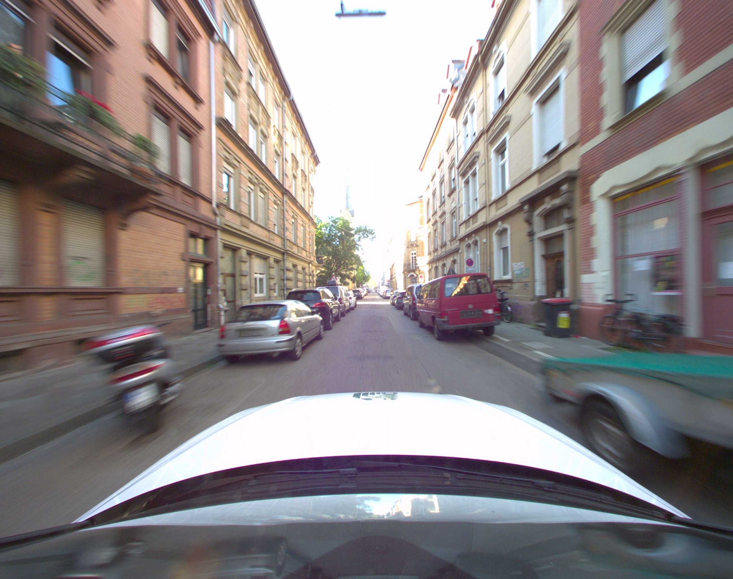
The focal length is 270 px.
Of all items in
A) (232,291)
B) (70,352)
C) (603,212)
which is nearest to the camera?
(70,352)

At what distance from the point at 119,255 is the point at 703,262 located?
40.6ft

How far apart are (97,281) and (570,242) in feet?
40.2

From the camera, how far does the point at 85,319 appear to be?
231 inches

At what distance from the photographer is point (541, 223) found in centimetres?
959

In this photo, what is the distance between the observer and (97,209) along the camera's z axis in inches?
252

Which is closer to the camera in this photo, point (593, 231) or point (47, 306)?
point (47, 306)

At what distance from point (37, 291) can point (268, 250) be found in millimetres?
11649

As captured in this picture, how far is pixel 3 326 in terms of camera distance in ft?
15.1

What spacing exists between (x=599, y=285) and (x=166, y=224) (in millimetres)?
12228

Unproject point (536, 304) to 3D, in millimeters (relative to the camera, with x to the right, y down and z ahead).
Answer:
(5793, 575, 9651)

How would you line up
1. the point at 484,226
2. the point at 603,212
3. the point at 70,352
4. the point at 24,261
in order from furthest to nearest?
the point at 484,226 > the point at 603,212 > the point at 70,352 > the point at 24,261

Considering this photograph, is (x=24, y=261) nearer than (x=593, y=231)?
Yes

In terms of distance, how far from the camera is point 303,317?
6.40 meters

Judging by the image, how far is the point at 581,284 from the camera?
25.0 feet

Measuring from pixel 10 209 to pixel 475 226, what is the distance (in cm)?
1562

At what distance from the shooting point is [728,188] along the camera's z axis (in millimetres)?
4871

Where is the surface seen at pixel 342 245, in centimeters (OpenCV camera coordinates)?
(-486, -695, 4544)

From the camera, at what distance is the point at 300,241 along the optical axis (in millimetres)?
23025

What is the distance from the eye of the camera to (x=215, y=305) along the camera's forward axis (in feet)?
35.2

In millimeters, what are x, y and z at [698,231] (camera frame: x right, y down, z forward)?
(6080, -1030, 5101)

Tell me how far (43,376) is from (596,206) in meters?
12.3

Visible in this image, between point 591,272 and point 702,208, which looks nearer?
point 702,208
